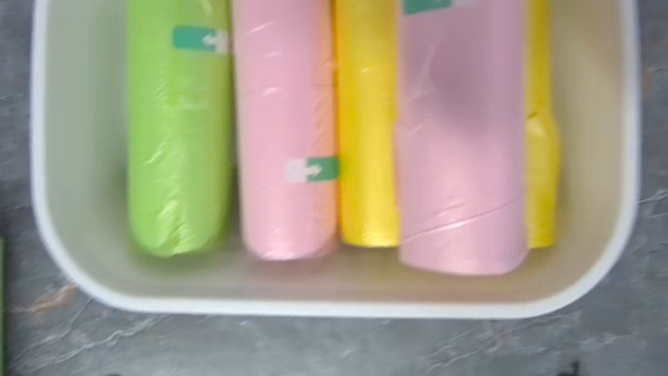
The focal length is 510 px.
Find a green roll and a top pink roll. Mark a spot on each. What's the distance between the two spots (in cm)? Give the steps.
Green roll: pixel (179, 118), depth ≈ 22.9 cm
Top pink roll: pixel (462, 85), depth ≈ 18.2 cm
Offset in the image plane ≈ 11.5 cm
Depth offset = 22.9 − 18.2 = 4.7 cm
Straight-line distance = √(offset in the image plane² + depth offset²) = √(11.5² + 4.7²) = 12.4 cm
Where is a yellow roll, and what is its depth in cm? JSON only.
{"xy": [363, 101], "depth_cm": 22.4}
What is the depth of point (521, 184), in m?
0.188
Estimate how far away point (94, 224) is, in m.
0.239
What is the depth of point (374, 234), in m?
0.221
